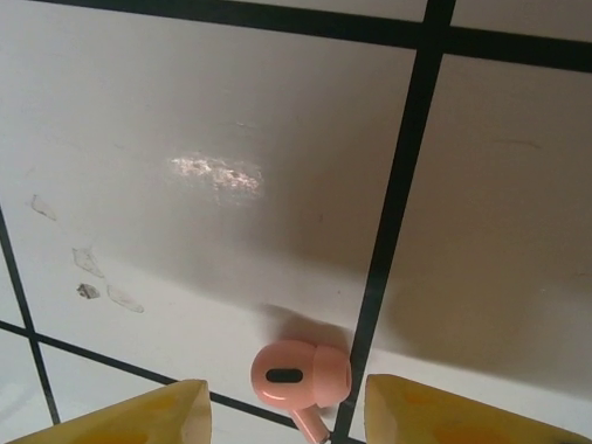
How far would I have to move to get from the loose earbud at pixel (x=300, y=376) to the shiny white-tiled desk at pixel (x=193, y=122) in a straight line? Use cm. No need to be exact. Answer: 6
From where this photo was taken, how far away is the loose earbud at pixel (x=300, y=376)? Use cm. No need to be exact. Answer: 10
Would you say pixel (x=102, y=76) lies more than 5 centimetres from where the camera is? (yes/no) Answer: yes
